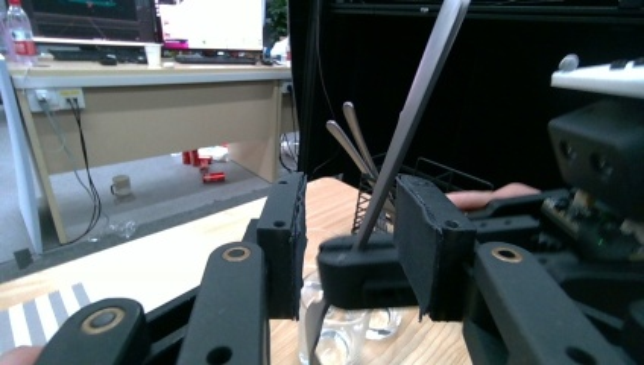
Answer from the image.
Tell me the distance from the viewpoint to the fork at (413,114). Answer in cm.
11.1 centimetres
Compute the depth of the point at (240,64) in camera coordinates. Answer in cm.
190.5 centimetres
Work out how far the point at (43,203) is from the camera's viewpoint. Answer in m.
1.406 metres
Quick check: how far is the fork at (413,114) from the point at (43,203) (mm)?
1787 millimetres
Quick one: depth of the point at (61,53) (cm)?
151.4 centimetres
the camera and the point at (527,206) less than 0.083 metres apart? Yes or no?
no
